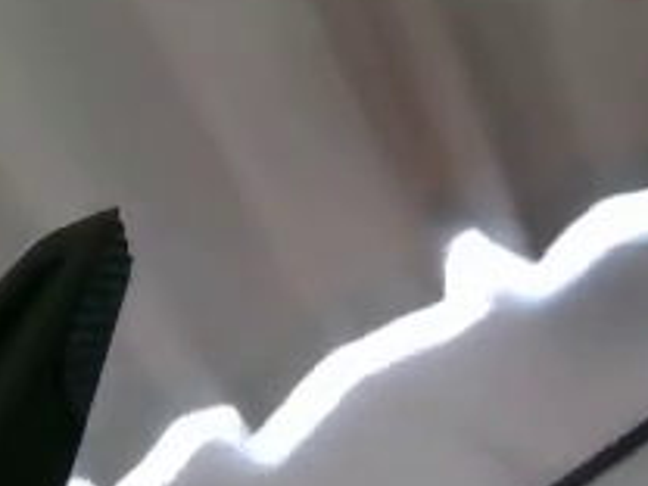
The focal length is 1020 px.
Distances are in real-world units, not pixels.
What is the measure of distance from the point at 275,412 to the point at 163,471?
14.6cm

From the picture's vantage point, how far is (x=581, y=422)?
1.068 m

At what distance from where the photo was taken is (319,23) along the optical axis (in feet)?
3.429

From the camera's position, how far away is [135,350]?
115.4 centimetres

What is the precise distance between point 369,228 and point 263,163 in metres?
0.165

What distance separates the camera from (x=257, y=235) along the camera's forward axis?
3.741 feet

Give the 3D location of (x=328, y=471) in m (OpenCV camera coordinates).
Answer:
(0.007, 0.256, 1.130)

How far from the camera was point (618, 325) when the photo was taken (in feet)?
3.729

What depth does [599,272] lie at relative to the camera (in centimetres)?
120.2

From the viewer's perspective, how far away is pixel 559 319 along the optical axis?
1.172 meters

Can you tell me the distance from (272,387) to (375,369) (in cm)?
13.1

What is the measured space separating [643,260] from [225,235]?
0.494 meters

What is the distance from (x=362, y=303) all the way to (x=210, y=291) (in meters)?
0.197

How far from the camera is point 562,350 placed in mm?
1138

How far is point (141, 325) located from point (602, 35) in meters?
0.627

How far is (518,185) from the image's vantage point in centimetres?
124.1

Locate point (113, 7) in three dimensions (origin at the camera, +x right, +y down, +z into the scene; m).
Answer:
(-0.191, -0.216, 0.963)

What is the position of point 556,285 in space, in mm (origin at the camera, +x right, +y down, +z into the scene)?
(282, 52, 1212)
